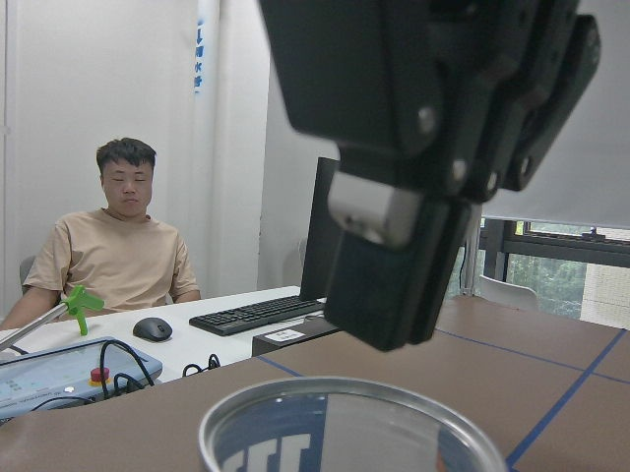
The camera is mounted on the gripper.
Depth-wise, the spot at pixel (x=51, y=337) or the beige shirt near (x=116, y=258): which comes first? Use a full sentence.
In this photo, of the spot at pixel (x=51, y=337) and the beige shirt near (x=116, y=258), the one closer to the camera is the spot at pixel (x=51, y=337).
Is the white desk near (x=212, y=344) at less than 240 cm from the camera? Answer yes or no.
Yes.
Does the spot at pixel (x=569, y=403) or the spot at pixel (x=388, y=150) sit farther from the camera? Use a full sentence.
For the spot at pixel (x=569, y=403) versus the spot at pixel (x=388, y=150), the deeper object is the spot at pixel (x=569, y=403).
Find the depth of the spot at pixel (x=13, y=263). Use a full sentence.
The spot at pixel (x=13, y=263) appears at a camera distance of 212.0 cm.
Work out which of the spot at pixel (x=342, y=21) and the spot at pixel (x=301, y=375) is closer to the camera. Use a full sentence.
Of the two, the spot at pixel (x=342, y=21) and the spot at pixel (x=301, y=375), the one nearest the camera is the spot at pixel (x=342, y=21).
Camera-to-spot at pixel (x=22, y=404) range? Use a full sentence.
The image puts the spot at pixel (x=22, y=404) at a depth of 67.9 cm.
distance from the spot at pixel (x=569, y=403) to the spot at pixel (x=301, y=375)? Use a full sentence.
distance from the spot at pixel (x=569, y=403) to the spot at pixel (x=301, y=375) is roughly 38.0 cm
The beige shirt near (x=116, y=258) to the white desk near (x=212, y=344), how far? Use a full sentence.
A straight line from the beige shirt near (x=116, y=258) to the white desk near (x=212, y=344) would be 70.6 cm long.
